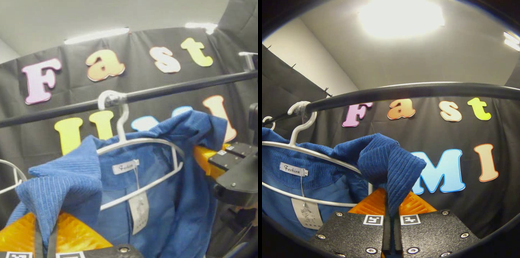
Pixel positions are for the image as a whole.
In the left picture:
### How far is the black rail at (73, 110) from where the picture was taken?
It's 29.6 centimetres away.

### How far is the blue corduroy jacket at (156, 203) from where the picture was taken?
It's 30.9 centimetres away.

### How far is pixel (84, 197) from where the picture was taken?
It's 14.1 centimetres away.

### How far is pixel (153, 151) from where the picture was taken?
It's 34.3 centimetres away.

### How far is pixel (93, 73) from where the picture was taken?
It's 102.0 centimetres away.

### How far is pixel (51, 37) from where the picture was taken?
It's 223.0 centimetres away.

